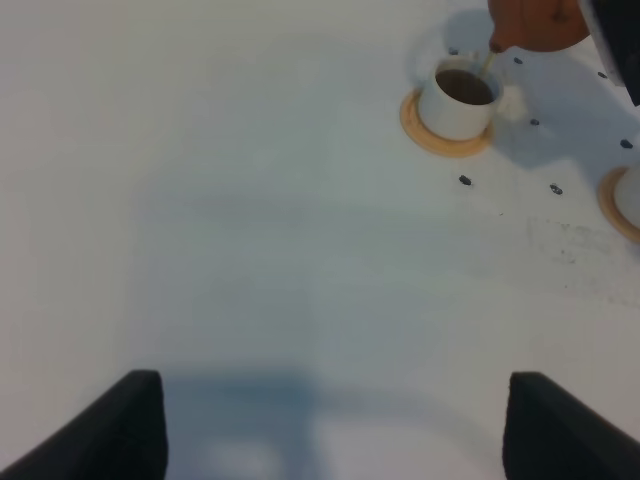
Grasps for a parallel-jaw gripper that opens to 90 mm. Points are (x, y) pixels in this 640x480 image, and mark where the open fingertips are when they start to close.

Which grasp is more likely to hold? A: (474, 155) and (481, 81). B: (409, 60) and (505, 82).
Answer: A

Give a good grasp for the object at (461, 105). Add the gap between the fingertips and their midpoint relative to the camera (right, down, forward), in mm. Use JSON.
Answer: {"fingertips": [[415, 79], [486, 146]], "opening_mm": 84, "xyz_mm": [105, -85, 396]}

